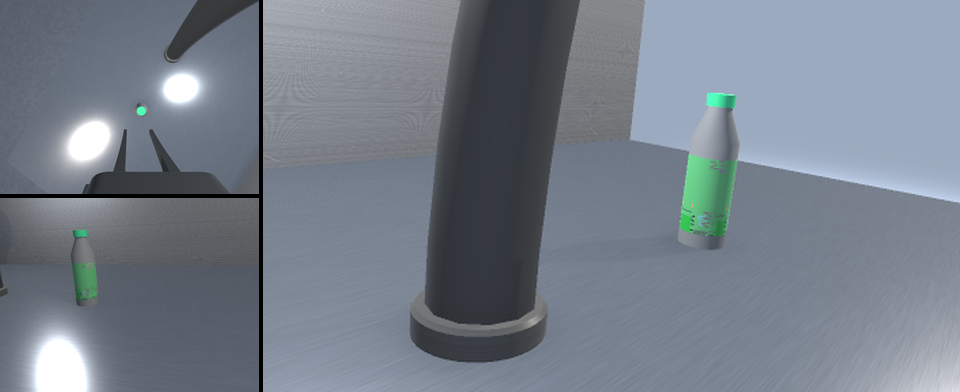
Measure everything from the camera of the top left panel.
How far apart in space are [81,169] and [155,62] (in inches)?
26.50

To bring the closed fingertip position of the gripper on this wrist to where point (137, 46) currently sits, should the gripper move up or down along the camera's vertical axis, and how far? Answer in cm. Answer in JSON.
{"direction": "up", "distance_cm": 31.9}

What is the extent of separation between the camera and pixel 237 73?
17.08 inches

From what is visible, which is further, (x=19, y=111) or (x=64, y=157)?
(x=19, y=111)

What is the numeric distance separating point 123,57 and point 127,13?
0.239 meters

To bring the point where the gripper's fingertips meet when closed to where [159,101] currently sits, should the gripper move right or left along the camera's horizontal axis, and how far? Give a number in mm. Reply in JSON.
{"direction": "right", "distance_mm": 136}

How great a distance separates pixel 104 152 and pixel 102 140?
5.8 cm

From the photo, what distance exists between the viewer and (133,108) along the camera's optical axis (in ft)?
1.563

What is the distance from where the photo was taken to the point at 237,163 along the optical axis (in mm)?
417

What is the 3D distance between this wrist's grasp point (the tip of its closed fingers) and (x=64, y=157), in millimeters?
577

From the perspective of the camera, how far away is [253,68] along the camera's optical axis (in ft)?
1.402

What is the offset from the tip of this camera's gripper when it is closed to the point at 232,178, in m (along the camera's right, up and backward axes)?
(0.443, -0.307, -0.269)

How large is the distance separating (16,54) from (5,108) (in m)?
0.835

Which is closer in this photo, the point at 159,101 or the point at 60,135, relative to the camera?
the point at 159,101

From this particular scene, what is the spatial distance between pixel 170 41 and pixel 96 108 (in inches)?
20.27

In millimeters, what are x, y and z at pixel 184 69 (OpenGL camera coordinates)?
(269, 138, -459)

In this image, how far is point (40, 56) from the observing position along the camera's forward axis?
1400 mm

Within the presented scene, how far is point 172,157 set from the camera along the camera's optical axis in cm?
44.6

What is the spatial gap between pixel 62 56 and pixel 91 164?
1.501 meters

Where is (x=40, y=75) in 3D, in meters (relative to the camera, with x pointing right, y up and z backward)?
(-1.321, 0.315, -1.386)

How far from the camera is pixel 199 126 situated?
44.0 centimetres

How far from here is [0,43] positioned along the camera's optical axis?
58.57 inches

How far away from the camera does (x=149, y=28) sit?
1.597 feet

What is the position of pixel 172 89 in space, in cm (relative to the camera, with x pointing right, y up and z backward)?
(21.0, 3.7, -46.1)
